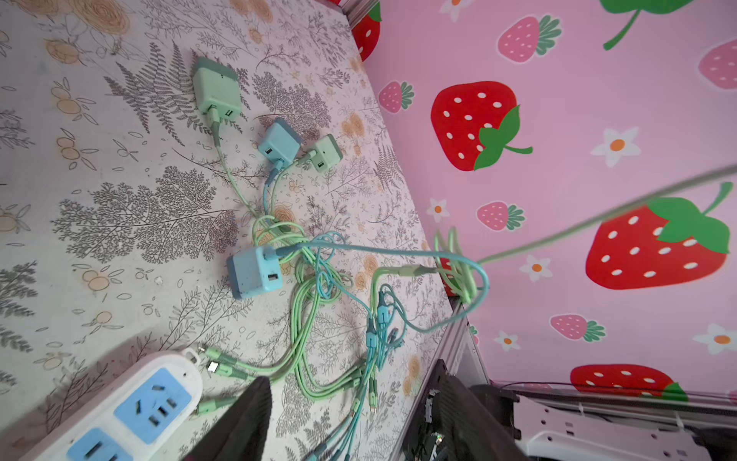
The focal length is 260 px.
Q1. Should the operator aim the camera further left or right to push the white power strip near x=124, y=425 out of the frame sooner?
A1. Right

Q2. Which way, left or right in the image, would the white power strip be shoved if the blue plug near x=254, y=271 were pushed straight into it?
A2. Left

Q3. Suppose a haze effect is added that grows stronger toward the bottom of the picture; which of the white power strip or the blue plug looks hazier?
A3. The white power strip

